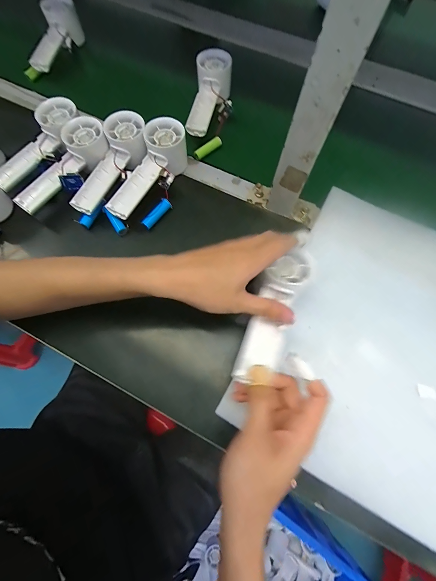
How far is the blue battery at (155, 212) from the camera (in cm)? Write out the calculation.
Endpoints: (144, 226), (169, 201)
Actual size: about 5.0 cm
Apparent size = sqrt((169 - 144)^2 + (226 - 201)^2) = 35 px
Focal length: about 260 px
Depth = focal length * actual size / apparent size = 260 * 5.0 / 35 = 37.1 cm
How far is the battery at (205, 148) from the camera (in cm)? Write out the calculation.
Endpoints: (193, 158), (221, 139)
Actual size: about 5.4 cm
Apparent size = sqrt((221 - 193)^2 + (158 - 139)^2) = 34 px
Depth = focal length * actual size / apparent size = 260 * 5.4 / 34 = 41.3 cm
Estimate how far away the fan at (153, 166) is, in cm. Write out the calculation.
Endpoints: (176, 119), (125, 220)
Actual size: about 16.0 cm
Apparent size = sqrt((176 - 125)^2 + (220 - 119)^2) = 113 px
Depth = focal length * actual size / apparent size = 260 * 16.0 / 113 = 36.8 cm
